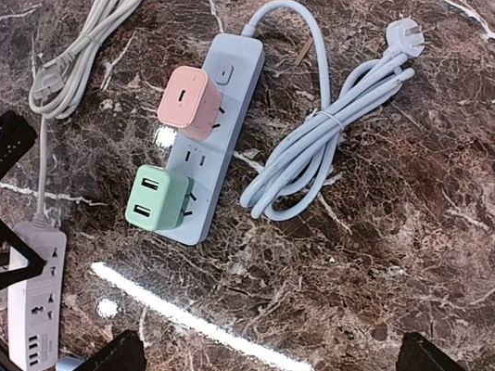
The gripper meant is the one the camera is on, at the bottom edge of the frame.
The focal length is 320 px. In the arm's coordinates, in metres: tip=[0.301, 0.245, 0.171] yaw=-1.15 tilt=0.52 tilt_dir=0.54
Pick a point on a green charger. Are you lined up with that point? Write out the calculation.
Green charger: at (159, 196)
Going straight down, the gripper lands at: (286, 270)
Gap right in the image ≈ -0.076 m
Gap up in the image ≈ 0.057 m
Image right, in the arm's axes = (cos(yaw), sin(yaw)) = (cos(-1.15), sin(-1.15)) = (0.408, -0.913)
Image up, in the arm's axes = (-sin(yaw), cos(yaw)) = (0.913, 0.408)
Move = gap right × image right + gap up × image up = -0.076 × (0.408, -0.913) + 0.057 × (0.913, 0.408) = (0.021, 0.093) m
New position = tip + move = (0.301, 0.245) + (0.021, 0.093) = (0.322, 0.338) m
Distance to move = √(0.021² + 0.093²) = 0.095 m
Lined up (within 0.02 m)? 0.095 ≥ 0.02, so no
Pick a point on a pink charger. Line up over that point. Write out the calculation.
Pink charger: at (192, 99)
Going straight down, the gripper lands at: (286, 270)
Gap right in the image ≈ -0.058 m
Gap up in the image ≈ 0.120 m
Image right, in the arm's axes = (cos(yaw), sin(yaw)) = (cos(-1.15), sin(-1.15)) = (0.408, -0.913)
Image up, in the arm's axes = (-sin(yaw), cos(yaw)) = (0.913, 0.408)
Move = gap right × image right + gap up × image up = -0.058 × (0.408, -0.913) + 0.120 × (0.913, 0.408) = (0.086, 0.102) m
New position = tip + move = (0.301, 0.245) + (0.086, 0.102) = (0.387, 0.347) m
Distance to move = √(0.086² + 0.102²) = 0.133 m
Lined up before the move (within 0.02 m)? 0.133 ≥ 0.02, so no
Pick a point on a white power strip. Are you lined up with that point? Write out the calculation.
White power strip: at (33, 298)
Going straight down, the gripper lands at: (286, 270)
Gap right in the image ≈ -0.236 m
Gap up in the image ≈ -0.037 m
Image right, in the arm's axes = (cos(yaw), sin(yaw)) = (cos(-1.15), sin(-1.15)) = (0.408, -0.913)
Image up, in the arm's axes = (-sin(yaw), cos(yaw)) = (0.913, 0.408)
Move = gap right × image right + gap up × image up = -0.236 × (0.408, -0.913) + (-0.037) × (0.913, 0.408) = (-0.130, 0.200) m
New position = tip + move = (0.301, 0.245) + (-0.130, 0.200) = (0.171, 0.445) m
Distance to move = √((-0.130)² + 0.200²) = 0.239 m
Lined up (within 0.02 m)? 0.239 ≥ 0.02, so no
